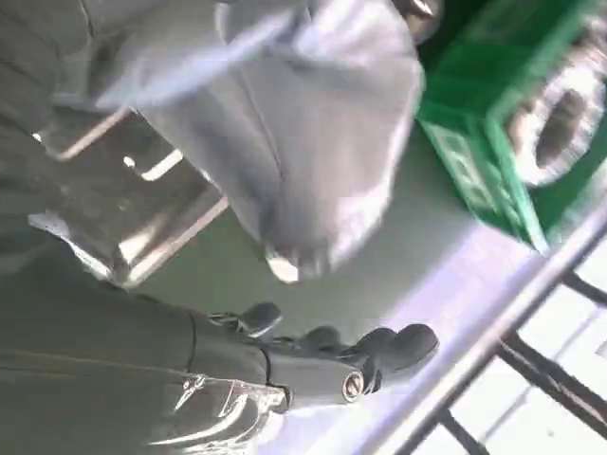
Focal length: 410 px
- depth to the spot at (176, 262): 0.40 m
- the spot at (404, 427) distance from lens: 2.40 m
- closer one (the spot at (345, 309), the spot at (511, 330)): The spot at (345, 309)
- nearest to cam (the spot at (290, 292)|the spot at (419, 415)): The spot at (290, 292)
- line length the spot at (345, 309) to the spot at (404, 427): 2.19 m
